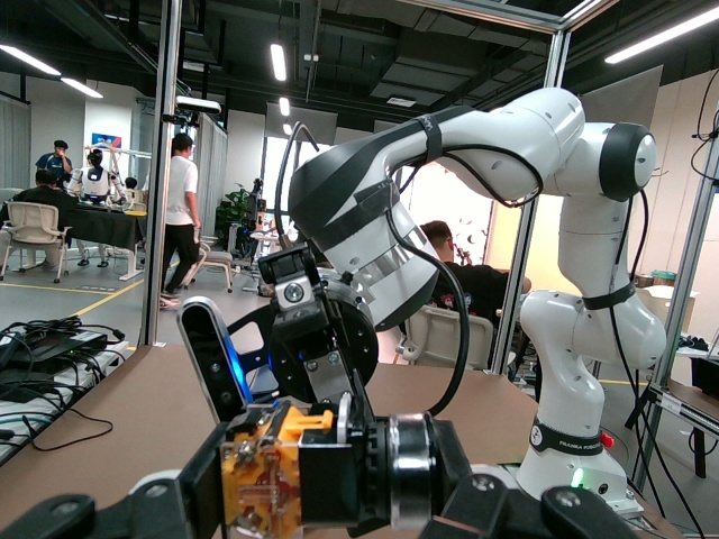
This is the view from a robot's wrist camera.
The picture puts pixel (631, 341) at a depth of 70.6 cm.
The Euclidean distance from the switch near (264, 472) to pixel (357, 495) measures 2.8 cm.
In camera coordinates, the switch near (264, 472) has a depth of 12.7 cm.
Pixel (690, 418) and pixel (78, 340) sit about 199.5 cm from each other.
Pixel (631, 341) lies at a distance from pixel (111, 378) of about 115.6 cm.
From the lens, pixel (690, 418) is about 153.3 cm away.
